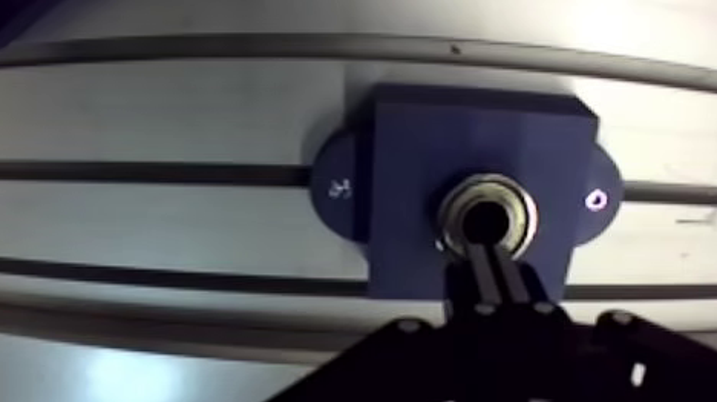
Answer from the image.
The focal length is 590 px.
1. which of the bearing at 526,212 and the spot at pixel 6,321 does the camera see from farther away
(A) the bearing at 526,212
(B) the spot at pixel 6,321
(B)
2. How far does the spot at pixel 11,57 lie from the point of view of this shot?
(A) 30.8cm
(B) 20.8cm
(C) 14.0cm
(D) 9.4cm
(B)
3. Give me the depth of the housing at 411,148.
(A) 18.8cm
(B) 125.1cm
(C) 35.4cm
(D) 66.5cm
(A)
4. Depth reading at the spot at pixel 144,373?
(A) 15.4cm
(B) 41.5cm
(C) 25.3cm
(C)
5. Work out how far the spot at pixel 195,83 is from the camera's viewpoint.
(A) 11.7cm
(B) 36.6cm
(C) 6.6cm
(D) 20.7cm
(D)
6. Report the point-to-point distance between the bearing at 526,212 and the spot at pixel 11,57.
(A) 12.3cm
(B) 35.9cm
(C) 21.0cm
(C)
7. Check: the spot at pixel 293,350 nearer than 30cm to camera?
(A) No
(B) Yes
(B)
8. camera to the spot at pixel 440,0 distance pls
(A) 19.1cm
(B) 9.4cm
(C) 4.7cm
(A)
